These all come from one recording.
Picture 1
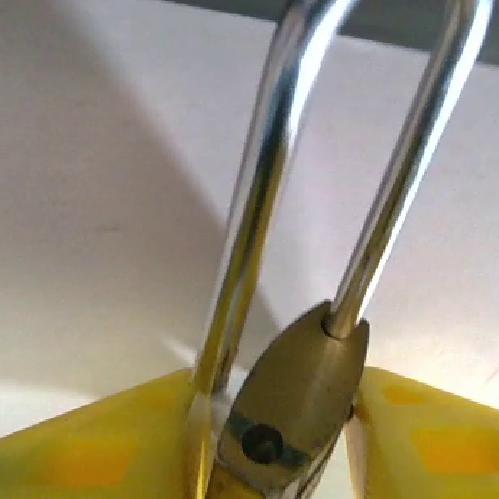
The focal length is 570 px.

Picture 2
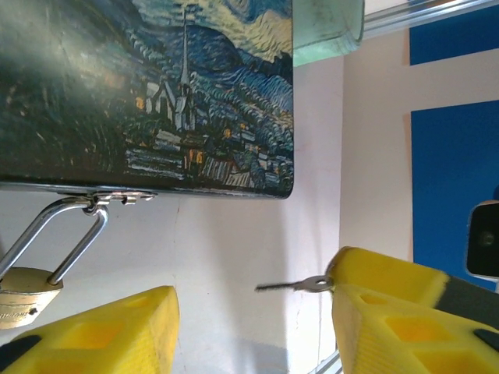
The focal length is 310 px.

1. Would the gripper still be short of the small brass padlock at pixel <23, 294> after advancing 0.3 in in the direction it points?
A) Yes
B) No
A) Yes
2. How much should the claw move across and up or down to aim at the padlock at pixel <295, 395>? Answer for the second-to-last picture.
Right 0.1 in / up 0.5 in
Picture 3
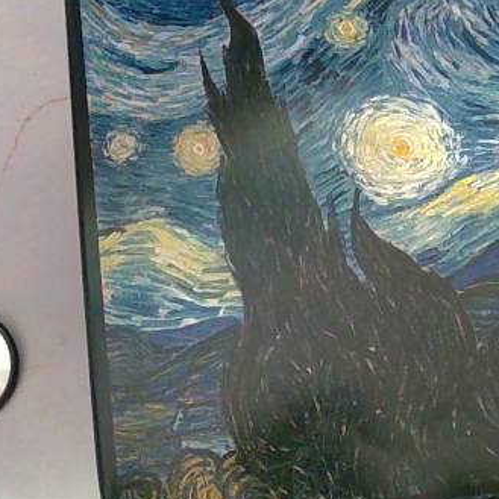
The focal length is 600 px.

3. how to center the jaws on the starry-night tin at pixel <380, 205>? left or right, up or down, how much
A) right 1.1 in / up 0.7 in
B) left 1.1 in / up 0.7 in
A) right 1.1 in / up 0.7 in
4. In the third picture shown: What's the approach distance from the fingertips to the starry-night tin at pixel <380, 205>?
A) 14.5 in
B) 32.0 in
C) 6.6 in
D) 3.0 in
D) 3.0 in
